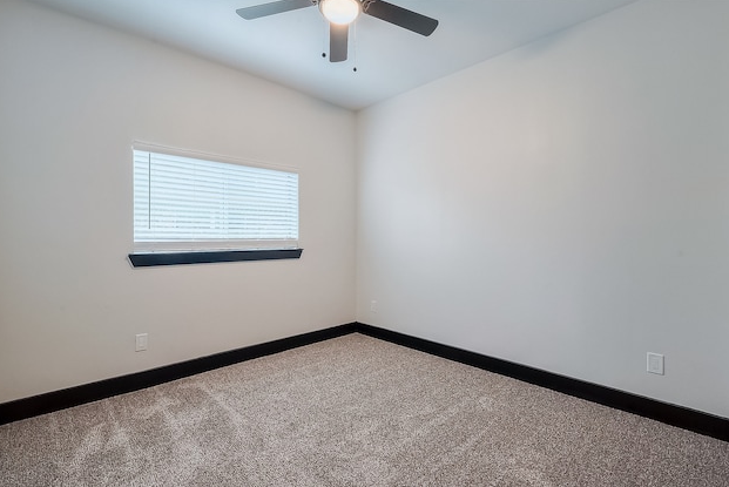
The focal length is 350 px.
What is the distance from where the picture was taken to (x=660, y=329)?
7.09ft

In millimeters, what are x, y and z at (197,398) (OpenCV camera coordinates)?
(-1166, 1083, 2420)

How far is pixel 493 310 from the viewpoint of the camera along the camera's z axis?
296cm

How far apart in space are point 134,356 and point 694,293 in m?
3.70

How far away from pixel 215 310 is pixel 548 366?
8.91 ft

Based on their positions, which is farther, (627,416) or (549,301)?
(549,301)

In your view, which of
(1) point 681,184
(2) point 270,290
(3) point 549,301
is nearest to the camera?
(1) point 681,184

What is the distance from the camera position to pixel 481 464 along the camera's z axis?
173cm

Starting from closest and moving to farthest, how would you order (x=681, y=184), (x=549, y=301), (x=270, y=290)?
(x=681, y=184)
(x=549, y=301)
(x=270, y=290)

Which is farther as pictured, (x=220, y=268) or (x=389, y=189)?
(x=389, y=189)

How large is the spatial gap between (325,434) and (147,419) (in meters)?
1.12

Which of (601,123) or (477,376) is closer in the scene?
(601,123)

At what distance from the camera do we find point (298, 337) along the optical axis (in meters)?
3.60

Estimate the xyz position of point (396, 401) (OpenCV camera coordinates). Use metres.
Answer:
(0.22, 1.09, 2.39)

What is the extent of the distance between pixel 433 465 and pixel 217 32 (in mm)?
3071

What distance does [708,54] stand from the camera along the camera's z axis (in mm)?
1999

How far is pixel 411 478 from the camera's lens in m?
1.63

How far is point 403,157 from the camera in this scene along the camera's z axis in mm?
3651

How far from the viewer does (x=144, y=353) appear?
103 inches

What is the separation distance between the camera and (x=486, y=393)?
2526 mm

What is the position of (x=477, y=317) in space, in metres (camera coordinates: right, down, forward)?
(0.99, 0.65, 3.07)

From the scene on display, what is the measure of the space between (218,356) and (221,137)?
6.19 feet

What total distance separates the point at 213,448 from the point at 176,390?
93 centimetres
